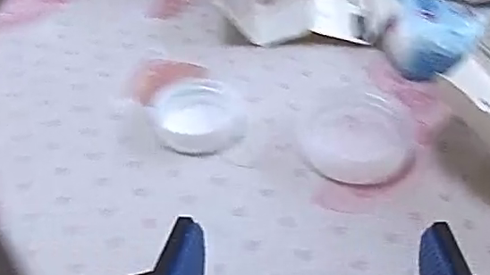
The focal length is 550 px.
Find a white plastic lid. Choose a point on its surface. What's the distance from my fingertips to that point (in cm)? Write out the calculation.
Where the fingertips would meet: pixel (308, 236), depth ~ 13.1 cm
White plastic lid: pixel (356, 136), depth ~ 19.9 cm
Forward = object depth - fingertip depth = 19.9 - 13.1 = 6.8 cm
Right of the fingertips ~ 1.7 cm
Down from the fingertips ~ -1.9 cm
Total distance = sqrt(forward**2 + right**2 + down**2) = sqrt(6.8**2 + 1.7**2 + (-1.9)**2) = 7.3 cm
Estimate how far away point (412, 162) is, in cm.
19.1
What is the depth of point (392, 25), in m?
0.24
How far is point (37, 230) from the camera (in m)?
0.15
